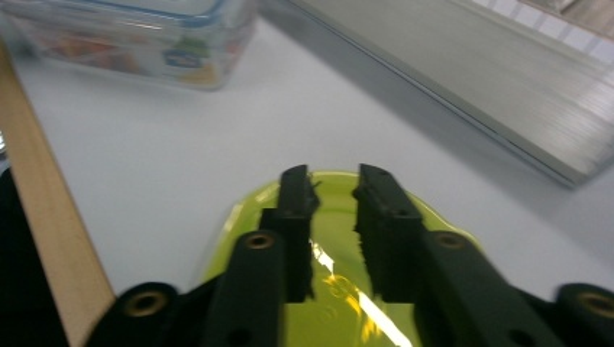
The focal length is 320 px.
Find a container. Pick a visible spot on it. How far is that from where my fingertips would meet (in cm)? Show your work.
Where the fingertips would meet: pixel (331, 197), depth ≈ 11.2 cm
Container: pixel (173, 41), depth ≈ 22.7 cm
Ahead = object depth - fingertip depth = 22.7 - 11.2 = 11.5 cm
Right of the fingertips ≈ -10.6 cm
Down from the fingertips ≈ -10.5 cm
Distance = √(ahead² + right² + down²) = √(11.5² + (-10.6)² + (-10.5)²) = 18.8 cm
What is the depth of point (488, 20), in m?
0.322
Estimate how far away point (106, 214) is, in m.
0.200
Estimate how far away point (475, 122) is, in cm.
24.9
